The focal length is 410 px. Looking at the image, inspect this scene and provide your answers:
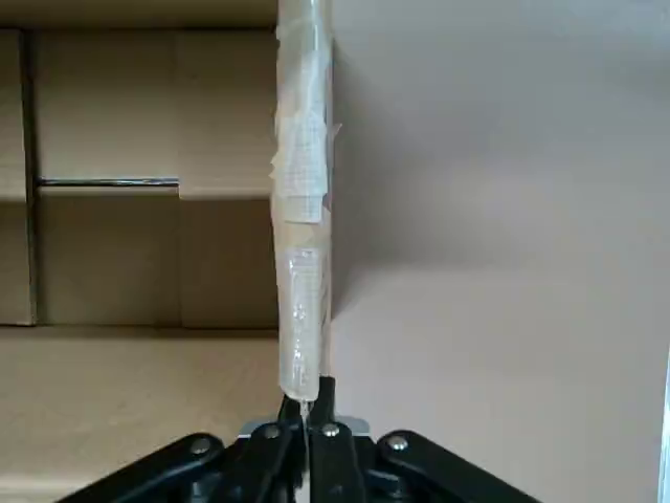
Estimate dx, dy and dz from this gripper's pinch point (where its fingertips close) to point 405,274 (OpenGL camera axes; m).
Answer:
(0.063, 0.038, -0.162)

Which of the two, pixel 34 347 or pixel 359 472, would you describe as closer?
pixel 359 472

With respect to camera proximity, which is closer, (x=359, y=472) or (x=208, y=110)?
(x=359, y=472)

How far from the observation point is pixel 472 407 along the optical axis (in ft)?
1.070

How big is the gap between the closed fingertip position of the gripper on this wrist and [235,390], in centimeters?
18.9

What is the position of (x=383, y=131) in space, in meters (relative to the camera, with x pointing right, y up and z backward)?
(0.036, 0.093, -0.308)

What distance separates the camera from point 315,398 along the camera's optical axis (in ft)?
0.423

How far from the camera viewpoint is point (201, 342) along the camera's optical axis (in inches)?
12.65

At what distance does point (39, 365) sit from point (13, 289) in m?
0.064

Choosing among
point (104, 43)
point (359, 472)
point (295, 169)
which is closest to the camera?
point (359, 472)

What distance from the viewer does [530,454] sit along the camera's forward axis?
0.329 metres

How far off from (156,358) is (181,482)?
0.835 ft

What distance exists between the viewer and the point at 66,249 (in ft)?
1.046

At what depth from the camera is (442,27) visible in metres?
0.302

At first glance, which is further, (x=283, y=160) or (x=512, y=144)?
(x=512, y=144)

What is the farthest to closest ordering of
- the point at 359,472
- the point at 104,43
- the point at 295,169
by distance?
the point at 104,43, the point at 295,169, the point at 359,472

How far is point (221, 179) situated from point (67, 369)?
0.197m

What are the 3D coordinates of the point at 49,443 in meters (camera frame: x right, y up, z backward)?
(-0.231, -0.153, -0.324)

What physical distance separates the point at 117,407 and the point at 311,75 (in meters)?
0.320

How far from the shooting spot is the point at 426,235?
0.315 m

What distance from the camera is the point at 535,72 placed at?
1.002 feet

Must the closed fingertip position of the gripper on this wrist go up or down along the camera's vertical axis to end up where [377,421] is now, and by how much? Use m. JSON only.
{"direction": "down", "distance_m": 0.081}

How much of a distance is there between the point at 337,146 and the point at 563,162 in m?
0.175

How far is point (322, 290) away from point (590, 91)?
0.994 ft

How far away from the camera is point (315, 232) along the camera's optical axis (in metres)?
0.115

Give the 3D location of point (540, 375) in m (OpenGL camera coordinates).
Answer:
(0.165, -0.099, -0.324)

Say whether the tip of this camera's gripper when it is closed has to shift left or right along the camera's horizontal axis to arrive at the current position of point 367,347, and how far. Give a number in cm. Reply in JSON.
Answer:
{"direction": "right", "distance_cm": 3.4}
